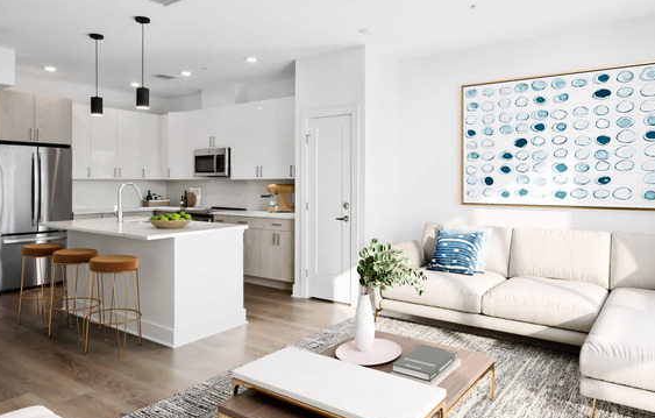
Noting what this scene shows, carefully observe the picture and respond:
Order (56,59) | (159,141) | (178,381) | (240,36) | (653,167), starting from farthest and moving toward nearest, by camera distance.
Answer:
(159,141) → (56,59) → (240,36) → (653,167) → (178,381)

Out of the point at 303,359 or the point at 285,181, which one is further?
the point at 285,181

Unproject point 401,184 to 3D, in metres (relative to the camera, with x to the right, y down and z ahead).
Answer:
(0.83, -0.27, 5.24)

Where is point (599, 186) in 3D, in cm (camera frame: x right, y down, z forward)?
(237, -19, 404)

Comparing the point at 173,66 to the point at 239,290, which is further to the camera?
the point at 173,66

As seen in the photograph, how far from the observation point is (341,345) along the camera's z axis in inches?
103

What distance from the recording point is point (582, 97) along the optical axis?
411 cm

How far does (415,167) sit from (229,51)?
2311mm

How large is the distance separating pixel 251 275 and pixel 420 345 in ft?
11.8

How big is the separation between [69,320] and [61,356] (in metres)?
0.98

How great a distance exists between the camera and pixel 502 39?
4444mm

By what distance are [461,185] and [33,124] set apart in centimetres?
497

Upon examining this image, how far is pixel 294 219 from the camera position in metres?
5.41

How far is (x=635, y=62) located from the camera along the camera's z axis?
12.7 ft

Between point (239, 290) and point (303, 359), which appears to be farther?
point (239, 290)

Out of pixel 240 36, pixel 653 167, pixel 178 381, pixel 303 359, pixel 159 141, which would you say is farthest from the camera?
pixel 159 141

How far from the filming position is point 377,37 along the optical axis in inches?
176

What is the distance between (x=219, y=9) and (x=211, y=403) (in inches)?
116

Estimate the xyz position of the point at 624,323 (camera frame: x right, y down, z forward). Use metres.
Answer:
(1.73, 0.67, 2.68)

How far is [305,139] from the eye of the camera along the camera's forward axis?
516 centimetres

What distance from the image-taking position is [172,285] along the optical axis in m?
3.65

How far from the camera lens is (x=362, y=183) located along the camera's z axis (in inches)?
185

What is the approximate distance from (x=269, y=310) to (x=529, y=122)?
10.1 ft
